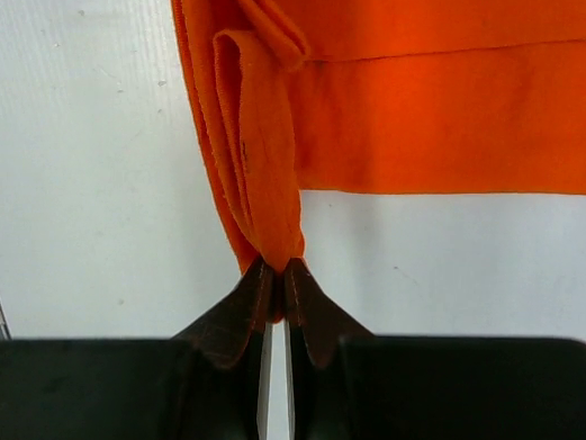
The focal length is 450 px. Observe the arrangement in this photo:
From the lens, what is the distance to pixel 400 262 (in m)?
0.299

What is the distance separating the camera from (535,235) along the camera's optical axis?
0.951ft

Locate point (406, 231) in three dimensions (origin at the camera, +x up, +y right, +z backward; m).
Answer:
(-0.007, 0.074, -0.291)

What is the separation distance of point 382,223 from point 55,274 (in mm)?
231

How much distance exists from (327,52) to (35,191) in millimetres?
210

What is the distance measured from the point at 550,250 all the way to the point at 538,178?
0.178 feet

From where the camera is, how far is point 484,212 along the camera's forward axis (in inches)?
11.22

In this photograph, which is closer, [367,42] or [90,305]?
[367,42]

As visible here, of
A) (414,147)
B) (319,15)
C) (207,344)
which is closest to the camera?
(207,344)

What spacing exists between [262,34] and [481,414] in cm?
14.9

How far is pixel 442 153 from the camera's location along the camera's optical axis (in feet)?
0.870

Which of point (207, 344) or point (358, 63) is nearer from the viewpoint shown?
point (207, 344)

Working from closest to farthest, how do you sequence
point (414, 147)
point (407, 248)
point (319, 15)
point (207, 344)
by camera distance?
point (207, 344)
point (319, 15)
point (414, 147)
point (407, 248)

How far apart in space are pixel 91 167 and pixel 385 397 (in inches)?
11.35

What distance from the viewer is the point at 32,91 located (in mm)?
265

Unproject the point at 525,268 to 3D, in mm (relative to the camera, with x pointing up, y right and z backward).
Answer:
(-32, 154, -298)

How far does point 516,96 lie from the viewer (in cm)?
25.1

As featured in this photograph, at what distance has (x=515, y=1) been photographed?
0.233 m

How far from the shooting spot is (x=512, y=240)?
291 mm

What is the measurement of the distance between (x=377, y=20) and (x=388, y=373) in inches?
9.46

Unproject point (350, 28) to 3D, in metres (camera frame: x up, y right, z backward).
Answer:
(0.105, 0.031, -0.239)

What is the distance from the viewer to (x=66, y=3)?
0.246m

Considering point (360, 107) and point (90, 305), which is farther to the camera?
point (90, 305)
